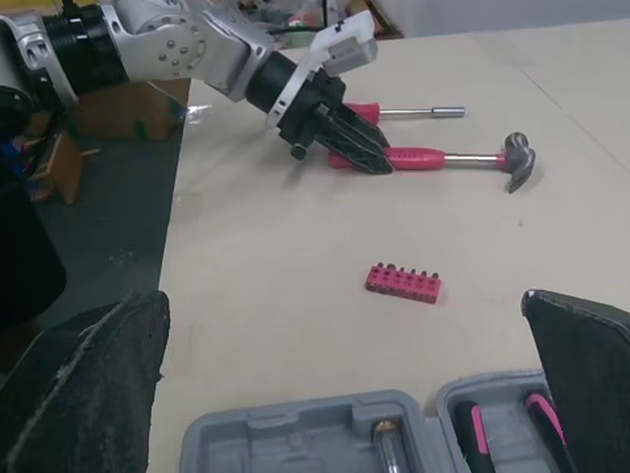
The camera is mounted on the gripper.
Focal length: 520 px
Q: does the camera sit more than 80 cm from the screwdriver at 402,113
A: No
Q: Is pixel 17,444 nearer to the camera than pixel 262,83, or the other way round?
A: Pixel 17,444
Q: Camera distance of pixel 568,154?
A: ~48.0 cm
